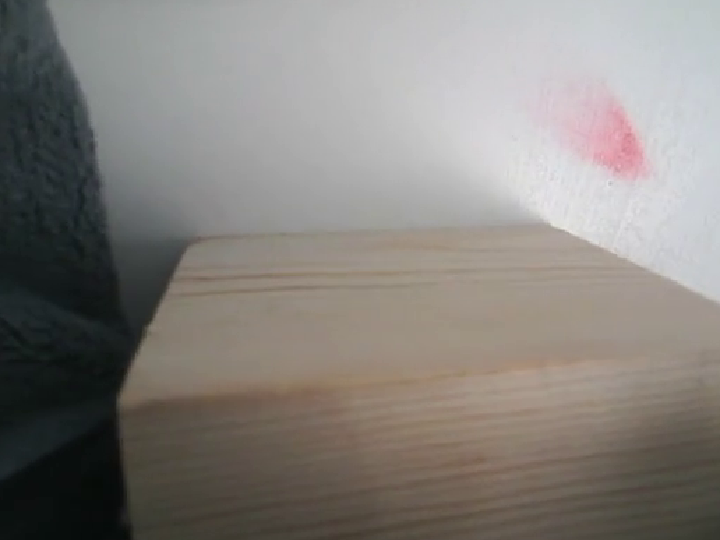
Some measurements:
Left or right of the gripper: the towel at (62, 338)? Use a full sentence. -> With the gripper as reference, the towel at (62, 338) sits to the left.
